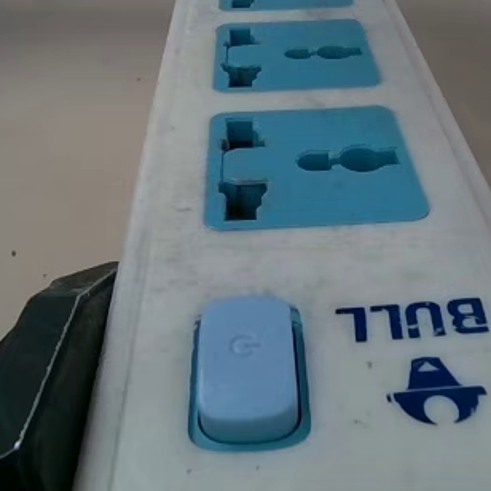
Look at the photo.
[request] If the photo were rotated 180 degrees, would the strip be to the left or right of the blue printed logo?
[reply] right
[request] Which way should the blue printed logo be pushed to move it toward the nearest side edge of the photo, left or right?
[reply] right
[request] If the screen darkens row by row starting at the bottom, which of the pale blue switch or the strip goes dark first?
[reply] the pale blue switch
